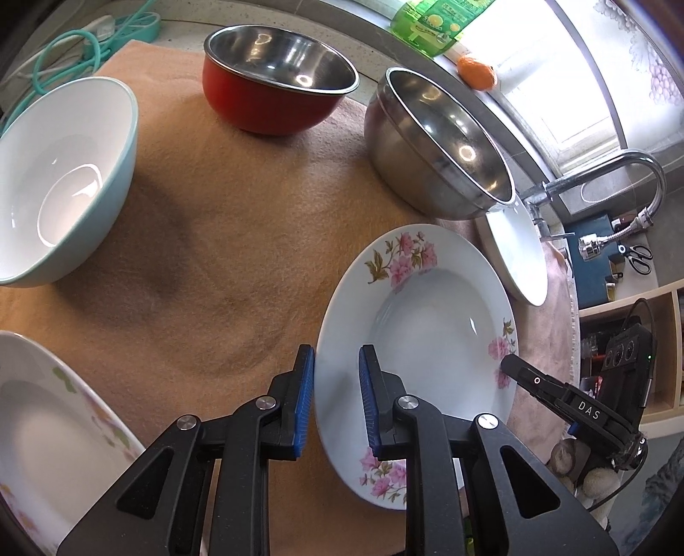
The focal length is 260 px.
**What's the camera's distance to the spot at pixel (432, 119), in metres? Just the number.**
0.199

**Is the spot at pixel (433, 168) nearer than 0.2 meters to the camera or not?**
yep

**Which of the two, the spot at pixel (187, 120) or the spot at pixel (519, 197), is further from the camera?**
spot at pixel (519, 197)

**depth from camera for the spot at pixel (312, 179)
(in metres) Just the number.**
0.169

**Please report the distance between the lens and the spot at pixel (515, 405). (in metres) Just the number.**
0.234

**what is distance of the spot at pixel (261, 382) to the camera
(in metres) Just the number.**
0.128

